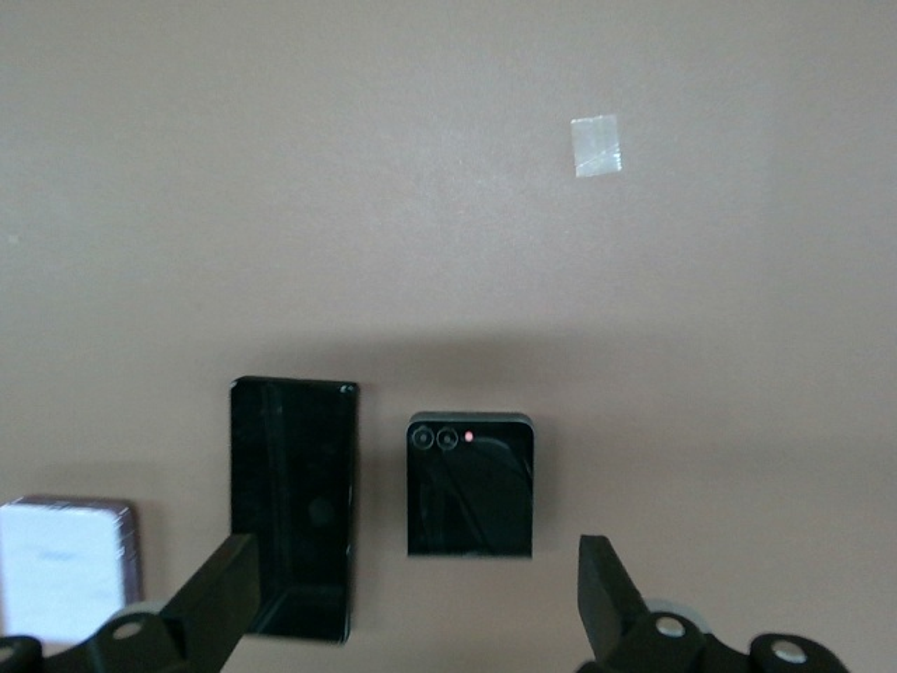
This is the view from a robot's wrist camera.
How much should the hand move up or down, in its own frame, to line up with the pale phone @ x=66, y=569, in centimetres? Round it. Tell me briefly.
It's 8 cm down.
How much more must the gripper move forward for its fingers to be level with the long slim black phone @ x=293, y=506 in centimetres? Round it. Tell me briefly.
15 cm from the fingertips.
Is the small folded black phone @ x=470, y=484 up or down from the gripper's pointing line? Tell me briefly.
You'd move down.
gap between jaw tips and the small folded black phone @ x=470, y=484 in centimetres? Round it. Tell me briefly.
The small folded black phone @ x=470, y=484 is 14 cm away.
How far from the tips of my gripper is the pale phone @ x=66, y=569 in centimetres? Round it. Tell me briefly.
About 27 cm straight-line.
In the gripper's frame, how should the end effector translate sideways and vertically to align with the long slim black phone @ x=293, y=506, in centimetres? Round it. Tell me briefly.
It's 8 cm left and 5 cm down.
